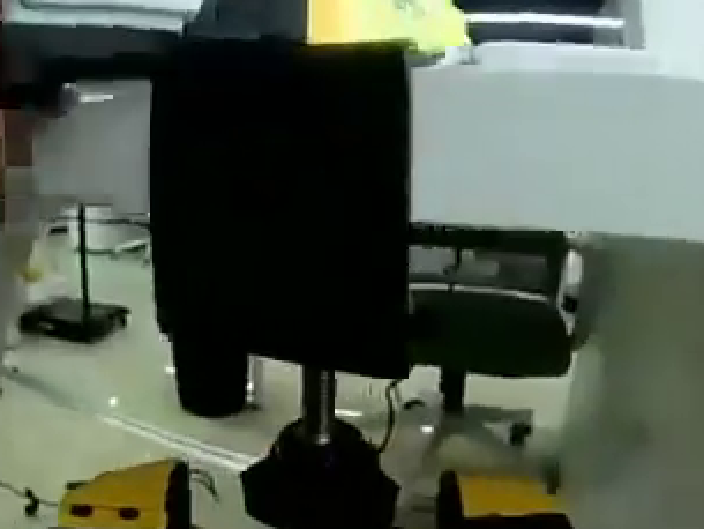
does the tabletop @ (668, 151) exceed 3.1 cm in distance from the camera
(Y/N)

Y

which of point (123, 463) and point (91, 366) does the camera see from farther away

point (91, 366)

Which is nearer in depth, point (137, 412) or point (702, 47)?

point (137, 412)

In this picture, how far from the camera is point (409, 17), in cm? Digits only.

9.1

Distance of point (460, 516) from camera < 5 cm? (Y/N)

N

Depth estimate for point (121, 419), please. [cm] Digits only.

129.8

